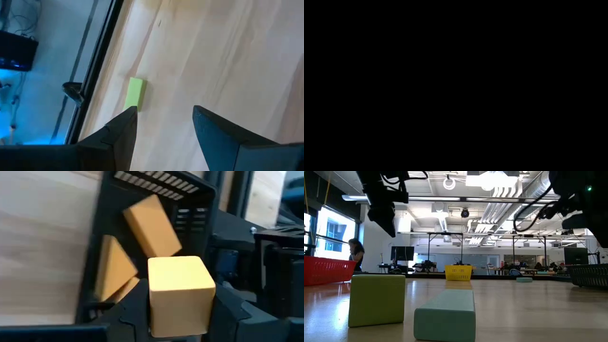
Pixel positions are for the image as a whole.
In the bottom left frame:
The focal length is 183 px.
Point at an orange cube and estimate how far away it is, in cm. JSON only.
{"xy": [178, 289], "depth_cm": 7.9}
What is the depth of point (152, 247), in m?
0.18
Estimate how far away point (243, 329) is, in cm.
5.9
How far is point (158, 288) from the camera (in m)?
0.08
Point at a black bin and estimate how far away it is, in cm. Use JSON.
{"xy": [143, 188], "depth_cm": 19.3}
